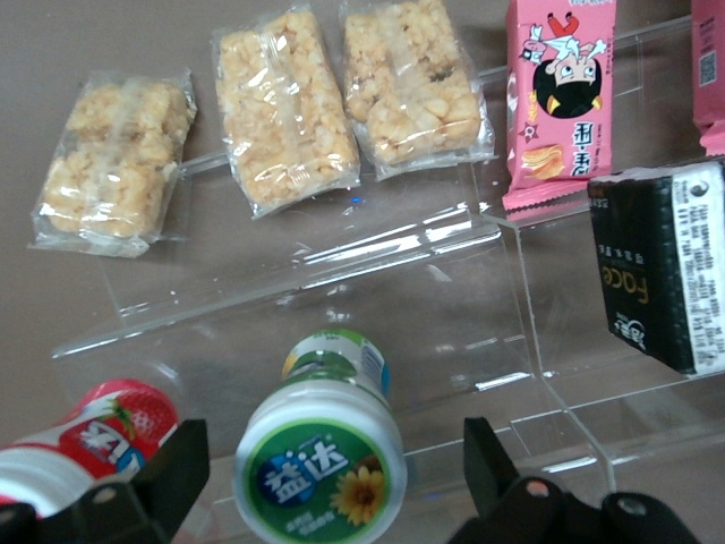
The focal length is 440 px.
### How far ahead along the tool axis is the pink snack packet seen at (555, 96) from the TCP? Say it as you would aloud.
eight centimetres

### How big is the sideways gap from the hand to the black box seen at (657, 266), and which way? Say it as you would aloud.
right: eleven centimetres

### Give me the fingertip distance to the gum seen at (324, 453). Say it as you would aloud.
two centimetres

### Looking at the wrist feed, should the fingers be moved up or down to point at the black box seen at (657, 266)?
up

### Shift needed to aim at the pink snack packet seen at (555, 96), excluding any forward motion? Say it as you would aloud.
right: ten centimetres and up: thirteen centimetres

